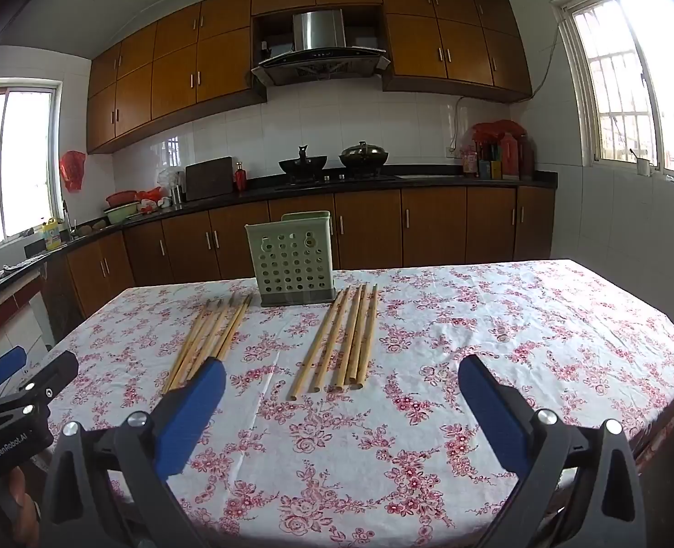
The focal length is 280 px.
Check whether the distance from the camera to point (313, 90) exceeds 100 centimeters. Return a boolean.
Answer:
True
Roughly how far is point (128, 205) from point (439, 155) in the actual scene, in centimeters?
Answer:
252.1 centimeters
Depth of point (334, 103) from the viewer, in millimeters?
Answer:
1810 millimeters
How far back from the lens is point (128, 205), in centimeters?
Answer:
177.8 centimeters
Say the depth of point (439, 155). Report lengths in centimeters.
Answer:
193.0 centimeters
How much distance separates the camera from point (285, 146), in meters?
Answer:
1.918 meters
